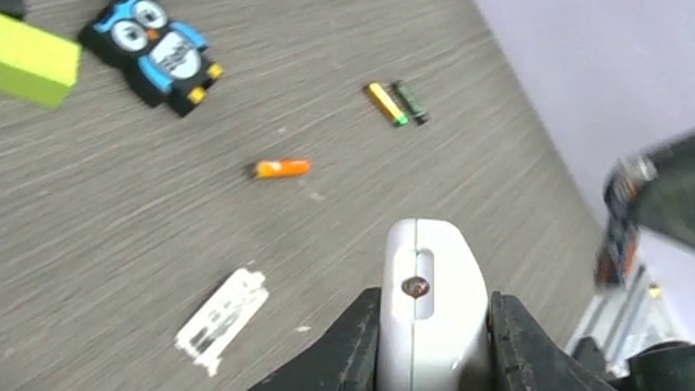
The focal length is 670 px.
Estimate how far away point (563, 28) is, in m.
0.73
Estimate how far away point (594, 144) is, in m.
0.77
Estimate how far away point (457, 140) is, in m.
0.61
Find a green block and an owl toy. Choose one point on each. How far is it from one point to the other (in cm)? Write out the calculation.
Green block: pixel (0, 54), depth ≈ 30.0 cm
Owl toy: pixel (146, 45), depth ≈ 36.9 cm
Gap across the image ≈ 4.2 cm
Depth gap = 36.9 - 30.0 = 6.9 cm
Straight-line distance = √(gap across the image² + depth gap²) = √(4.2² + 6.9²) = 8.1 cm
